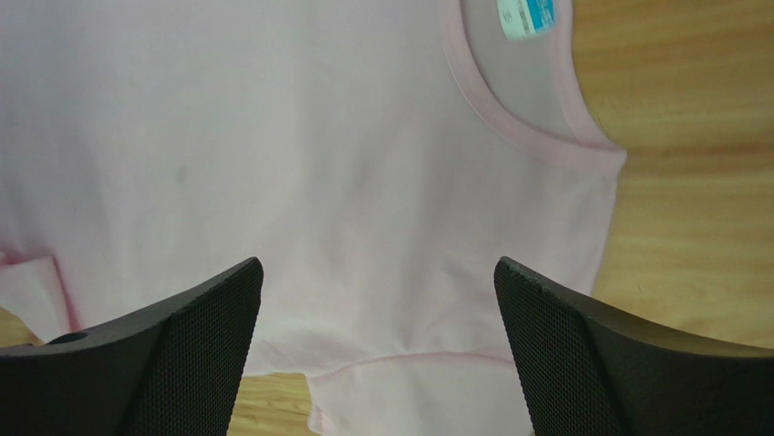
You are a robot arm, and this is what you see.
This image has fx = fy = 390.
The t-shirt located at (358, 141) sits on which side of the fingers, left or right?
left
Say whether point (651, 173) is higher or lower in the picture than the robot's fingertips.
higher
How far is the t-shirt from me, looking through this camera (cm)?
26.1
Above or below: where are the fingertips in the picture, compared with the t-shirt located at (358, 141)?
below
